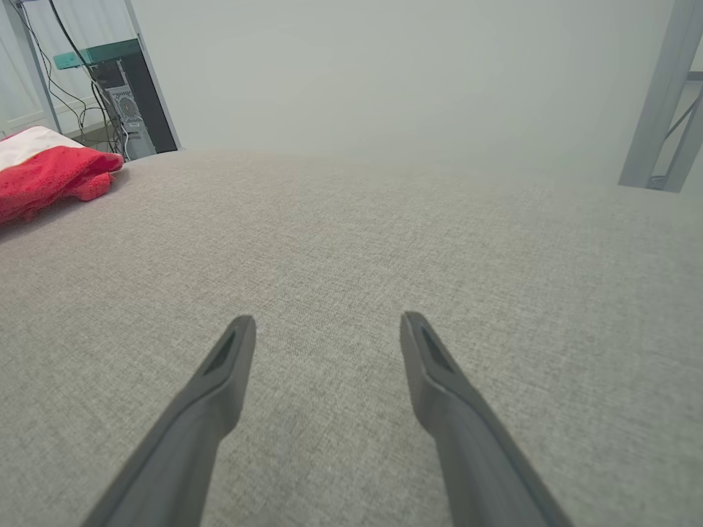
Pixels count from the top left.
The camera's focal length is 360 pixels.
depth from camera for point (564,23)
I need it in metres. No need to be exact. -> 0.45 m
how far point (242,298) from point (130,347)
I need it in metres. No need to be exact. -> 0.05 m
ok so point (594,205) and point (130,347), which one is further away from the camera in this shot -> point (594,205)
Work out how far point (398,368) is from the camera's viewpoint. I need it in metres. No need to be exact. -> 0.12 m
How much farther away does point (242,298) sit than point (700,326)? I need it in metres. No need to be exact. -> 0.04 m
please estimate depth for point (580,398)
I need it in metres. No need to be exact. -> 0.10 m
